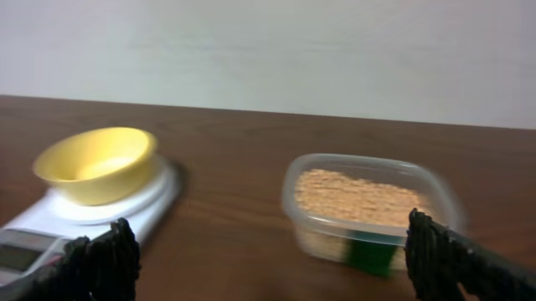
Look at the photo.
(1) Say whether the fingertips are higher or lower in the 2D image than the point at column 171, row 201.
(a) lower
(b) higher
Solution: (a)
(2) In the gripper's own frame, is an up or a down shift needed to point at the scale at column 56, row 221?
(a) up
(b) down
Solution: (b)
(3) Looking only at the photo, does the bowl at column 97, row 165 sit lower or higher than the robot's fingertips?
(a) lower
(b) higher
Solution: (b)
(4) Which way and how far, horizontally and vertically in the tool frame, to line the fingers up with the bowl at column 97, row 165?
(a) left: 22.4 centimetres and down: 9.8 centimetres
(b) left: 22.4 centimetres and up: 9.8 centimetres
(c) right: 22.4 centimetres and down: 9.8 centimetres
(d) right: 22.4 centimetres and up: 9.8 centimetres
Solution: (a)
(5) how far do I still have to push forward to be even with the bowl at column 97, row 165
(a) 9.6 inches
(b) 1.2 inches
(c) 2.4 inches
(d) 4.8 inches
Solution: (a)
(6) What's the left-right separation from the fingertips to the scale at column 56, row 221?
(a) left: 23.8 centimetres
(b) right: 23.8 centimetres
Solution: (a)
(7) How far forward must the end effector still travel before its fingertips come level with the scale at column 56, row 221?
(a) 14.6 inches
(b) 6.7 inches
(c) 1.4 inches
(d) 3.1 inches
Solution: (b)
